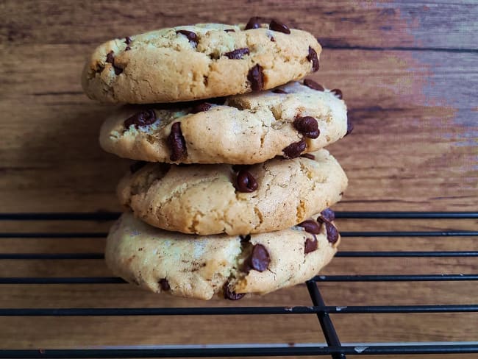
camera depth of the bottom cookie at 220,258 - 0.178 m
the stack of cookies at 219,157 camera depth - 0.170 m
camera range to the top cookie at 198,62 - 0.169 m
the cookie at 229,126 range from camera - 0.170 m
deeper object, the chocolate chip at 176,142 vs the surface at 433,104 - the surface at 433,104
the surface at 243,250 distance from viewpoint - 0.184 m
